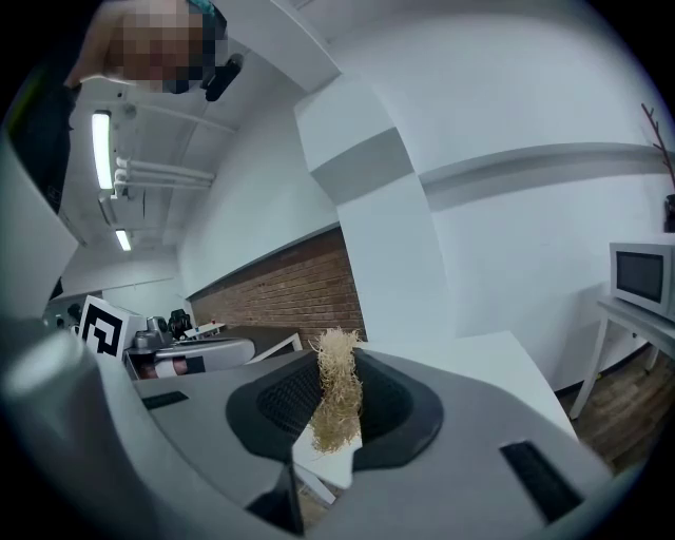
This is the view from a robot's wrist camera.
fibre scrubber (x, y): (335, 392)
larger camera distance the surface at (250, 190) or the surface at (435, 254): surface at (250, 190)
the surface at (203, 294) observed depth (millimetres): 2578
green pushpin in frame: nope
